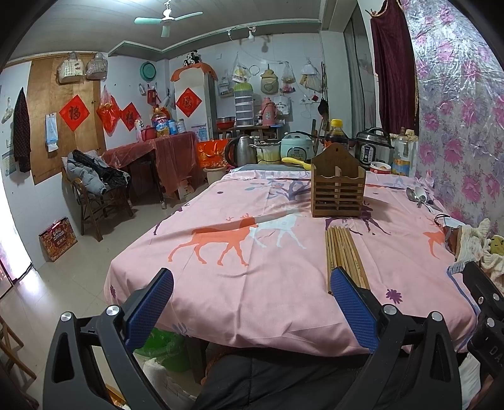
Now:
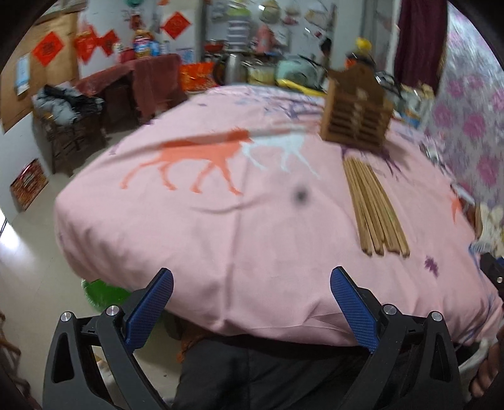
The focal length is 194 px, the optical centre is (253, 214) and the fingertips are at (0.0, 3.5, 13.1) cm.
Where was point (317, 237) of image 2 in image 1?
[295, 288]
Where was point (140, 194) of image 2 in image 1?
[182, 265]
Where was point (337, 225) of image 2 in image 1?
[311, 279]
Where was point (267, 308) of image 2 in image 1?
[260, 327]
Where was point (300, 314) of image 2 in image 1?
[279, 330]
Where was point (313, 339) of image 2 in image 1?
[291, 347]
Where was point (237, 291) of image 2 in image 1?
[243, 319]
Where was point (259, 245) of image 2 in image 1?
[257, 295]
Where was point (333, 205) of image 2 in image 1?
[310, 267]
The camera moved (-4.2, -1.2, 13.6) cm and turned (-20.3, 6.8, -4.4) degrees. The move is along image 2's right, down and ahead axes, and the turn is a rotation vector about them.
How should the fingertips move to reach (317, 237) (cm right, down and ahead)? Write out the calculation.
Match in image 1: (295, 288)
Lens distortion: small
Corrected for the turn = (295, 288) rotated by (20.3, -6.8, 4.4) degrees = (266, 217)
Parallax in x = 266 - 317 = -51 px
Pixels from centre = 266 - 253 = 13 px
Depth = (focal length * move right - pixels from centre * move ahead) / parallax = (194 * (-4.2) - 13 * 13.6) / (-51) = (-814.8 - 176.8) / (-51) = -991.6 / (-51) = 19.4 cm
Right of the camera ≈ 6.8 cm
Down from the camera ≈ 2.3 cm
Offset = (right, down, depth) - fingertips = (6.8, 2.3, 19.4) - (0.0, 3.5, 13.1) = (6.8, -1.2, 6.3) cm
Would the fingertips close on that exact spot? no
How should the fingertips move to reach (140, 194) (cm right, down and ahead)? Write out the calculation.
Match in image 1: (182, 265)
Lens distortion: too large to triangulate
Depth by eye ≈ 22.5 cm
Right of the camera ≈ -15.0 cm
Down from the camera ≈ -2.7 cm
Offset = (right, down, depth) - fingertips = (-15.0, -2.7, 22.5) - (0.0, 3.5, 13.1) = (-15.0, -6.2, 9.4) cm
Would the fingertips close on that exact spot? no
